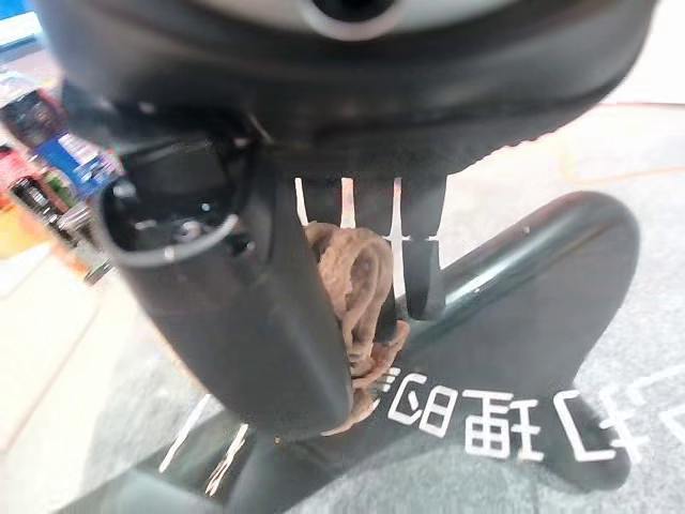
Input: The point at column 606, row 326 vs the point at column 369, row 364: is the first one farther from the camera? True or false?
Output: true
Input: Distance from the point at column 673, row 399 to the point at column 369, row 364? No need to be exact. Spell it out.
Output: eleven centimetres
Input: For this image, is the point at column 673, row 399 less than 6 centimetres away from the camera? True or false?
Output: false
Input: How far back from the lens is the point at column 587, row 472? No need to be exact. Spell it out.
Output: eleven centimetres
Input: Give me the depth of the point at column 154, row 32. No need to be exact. Spell it out.
Output: four centimetres
Input: Farther one, the point at column 405, row 452 or the point at column 226, row 369?
Output: the point at column 405, row 452
